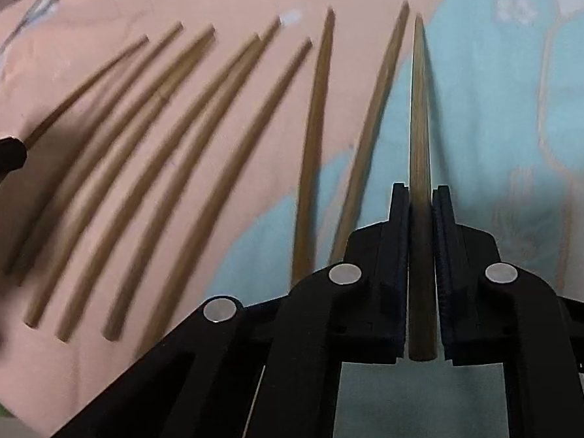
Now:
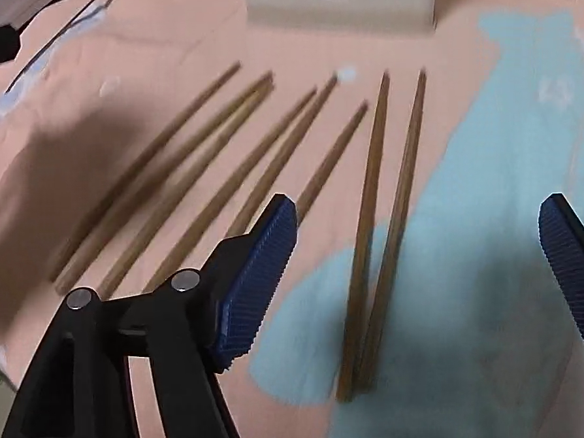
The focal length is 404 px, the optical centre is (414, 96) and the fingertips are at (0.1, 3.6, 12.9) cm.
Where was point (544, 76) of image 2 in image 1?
out of view
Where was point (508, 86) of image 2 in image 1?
[465, 9]
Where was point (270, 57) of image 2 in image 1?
[213, 14]
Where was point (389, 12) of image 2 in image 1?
out of view
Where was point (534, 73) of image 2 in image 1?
out of view
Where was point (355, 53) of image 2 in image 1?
out of view
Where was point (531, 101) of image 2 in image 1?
[491, 21]
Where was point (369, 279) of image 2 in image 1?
[317, 222]
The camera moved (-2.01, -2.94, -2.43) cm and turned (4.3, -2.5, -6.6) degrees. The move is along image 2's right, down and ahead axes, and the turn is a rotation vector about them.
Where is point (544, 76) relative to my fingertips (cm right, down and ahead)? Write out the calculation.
Same point in image 1: out of view, so can't triangulate
Depth ~ 33.6 cm
Right of the camera ~ 11.2 cm
Down from the camera ~ -1.7 cm
Offset = (right, down, depth) - fingertips = (11.2, -1.7, 33.6) - (0.1, 3.6, 12.9) = (11.1, -5.3, 20.7) cm
Between the fingers? no
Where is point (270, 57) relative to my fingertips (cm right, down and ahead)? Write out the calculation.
Same point in image 1: (213, 14)
Lens distortion: too large to triangulate
Depth ~ 33.9 cm
Right of the camera ~ -12.8 cm
Down from the camera ~ -3.4 cm
Offset = (right, down, depth) - fingertips = (-12.8, -3.4, 33.9) - (0.1, 3.6, 12.9) = (-12.9, -7.0, 21.0) cm
Between the fingers? no
